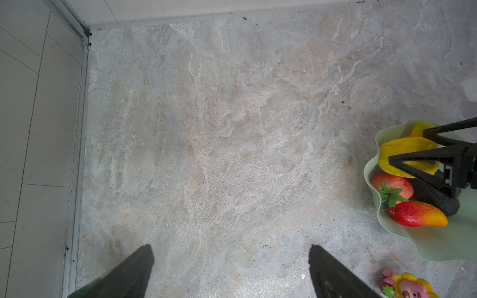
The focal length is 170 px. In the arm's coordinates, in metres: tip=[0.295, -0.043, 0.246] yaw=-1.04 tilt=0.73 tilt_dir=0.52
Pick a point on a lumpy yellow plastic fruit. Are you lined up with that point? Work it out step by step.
Lumpy yellow plastic fruit: pixel (406, 145)
Where the gripper would land if lowered straight down: (230, 216)
Error right in the image ≈ 0.315 m
Error up in the image ≈ 0.114 m
Image right, in the arm's axes = (cos(yaw), sin(yaw)) = (cos(-1.04), sin(-1.04)) = (0.506, -0.862)
Image up, in the arm's axes = (-sin(yaw), cos(yaw)) = (0.862, 0.506)
Move = error right × image right + error up × image up = 0.315 × (0.506, -0.862) + 0.114 × (0.862, 0.506) = (0.258, -0.214) m
Goal = tip + move = (0.295, -0.043) + (0.258, -0.214) = (0.553, -0.257) m
Distance to move = √(0.258² + (-0.214)²) = 0.335 m
Lined up (within 0.02 m)? 0.335 ≥ 0.02, so no
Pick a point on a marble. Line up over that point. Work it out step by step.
Marble: pixel (239, 112)
Where the gripper would land if lowered straight down: (230, 216)
Error right in the image ≈ 0.020 m
Error up in the image ≈ 0.202 m
Image right, in the arm's axes = (cos(yaw), sin(yaw)) = (cos(-1.04), sin(-1.04)) = (0.506, -0.862)
Image up, in the arm's axes = (-sin(yaw), cos(yaw)) = (0.862, 0.506)
Move = error right × image right + error up × image up = 0.020 × (0.506, -0.862) + 0.202 × (0.862, 0.506) = (0.184, 0.085) m
Goal = tip + move = (0.295, -0.043) + (0.184, 0.085) = (0.479, 0.042) m
Distance to move = √(0.184² + 0.085²) = 0.203 m
Lined up to begin with (within 0.02 m)? 0.203 ≥ 0.02, so no
